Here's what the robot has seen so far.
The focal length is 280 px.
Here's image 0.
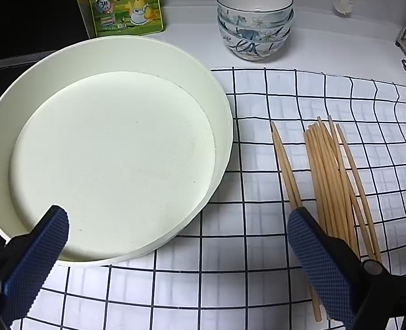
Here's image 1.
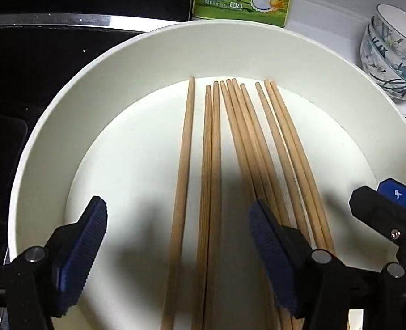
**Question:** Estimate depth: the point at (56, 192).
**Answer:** About 160 millimetres

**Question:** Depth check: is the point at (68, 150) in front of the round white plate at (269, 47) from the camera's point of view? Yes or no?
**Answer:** Yes

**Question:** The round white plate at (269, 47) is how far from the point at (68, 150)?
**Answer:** About 177 millimetres

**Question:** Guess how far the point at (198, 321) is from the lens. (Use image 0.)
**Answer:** About 244 millimetres

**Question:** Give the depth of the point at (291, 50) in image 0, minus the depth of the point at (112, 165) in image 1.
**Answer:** 249 millimetres

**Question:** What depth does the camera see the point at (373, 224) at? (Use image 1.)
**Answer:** About 123 millimetres

